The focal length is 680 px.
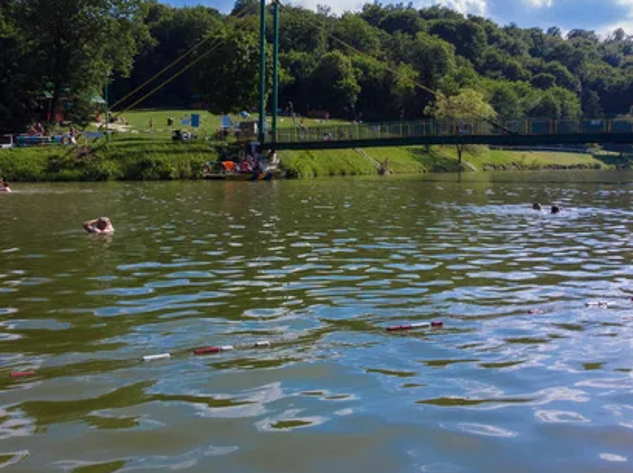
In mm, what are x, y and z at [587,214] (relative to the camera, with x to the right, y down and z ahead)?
(11287, -924, 28977)

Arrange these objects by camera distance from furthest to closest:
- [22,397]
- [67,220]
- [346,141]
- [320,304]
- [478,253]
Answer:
[346,141], [67,220], [478,253], [320,304], [22,397]

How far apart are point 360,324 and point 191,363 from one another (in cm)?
283

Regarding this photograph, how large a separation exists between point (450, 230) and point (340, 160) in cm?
4941

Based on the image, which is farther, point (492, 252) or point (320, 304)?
point (492, 252)

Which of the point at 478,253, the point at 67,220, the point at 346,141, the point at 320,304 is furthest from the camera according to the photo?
the point at 346,141

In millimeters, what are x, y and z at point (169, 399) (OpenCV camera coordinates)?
(-1452, 1608, 6764)

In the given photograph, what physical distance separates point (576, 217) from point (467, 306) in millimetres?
18211

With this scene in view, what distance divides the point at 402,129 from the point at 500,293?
53.0 m

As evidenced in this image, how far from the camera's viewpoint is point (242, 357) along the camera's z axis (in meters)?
8.13

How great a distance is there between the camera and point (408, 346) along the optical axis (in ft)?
28.6

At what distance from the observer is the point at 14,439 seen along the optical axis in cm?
583

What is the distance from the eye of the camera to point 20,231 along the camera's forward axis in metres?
20.4

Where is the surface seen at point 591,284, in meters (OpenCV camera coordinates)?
(5.27, 0.91, 13.36)

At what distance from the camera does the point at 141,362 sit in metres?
7.95

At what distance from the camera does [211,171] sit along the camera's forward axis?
5728cm

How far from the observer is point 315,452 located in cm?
567

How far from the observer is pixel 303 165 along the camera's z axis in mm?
64403

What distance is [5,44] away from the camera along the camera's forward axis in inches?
2417

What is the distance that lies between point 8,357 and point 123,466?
11.5 ft

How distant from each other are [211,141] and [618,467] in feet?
196

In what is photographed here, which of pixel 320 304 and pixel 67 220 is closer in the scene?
pixel 320 304

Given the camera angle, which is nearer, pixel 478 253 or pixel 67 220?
pixel 478 253
